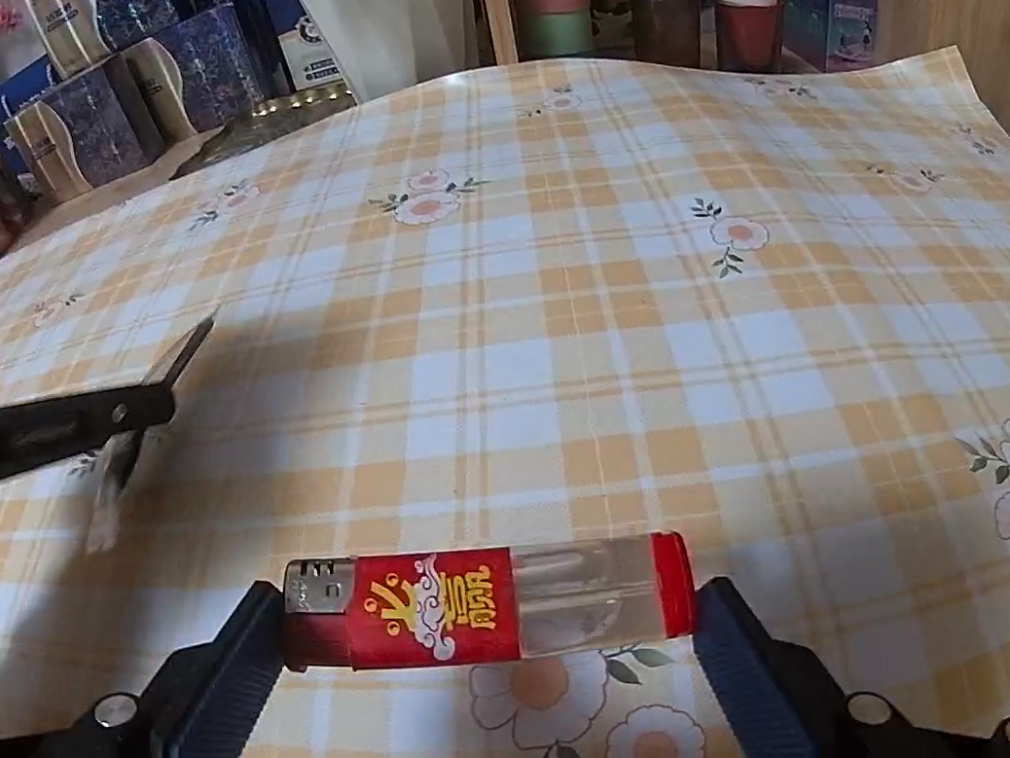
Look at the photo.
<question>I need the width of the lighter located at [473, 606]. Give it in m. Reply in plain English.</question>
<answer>From the image, the width of the lighter located at [473, 606] is estimated at 0.022 m.</answer>
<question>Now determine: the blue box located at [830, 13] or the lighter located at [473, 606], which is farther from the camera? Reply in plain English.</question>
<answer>Checking the blue box located at [830, 13] against the lighter located at [473, 606], the farther from the camera turns out to be the blue box.</answer>
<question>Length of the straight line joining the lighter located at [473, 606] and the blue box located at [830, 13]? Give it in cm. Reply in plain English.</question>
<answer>The vector from the lighter located at [473, 606] to the blue box located at [830, 13] has a length of 68.0 cm.</answer>
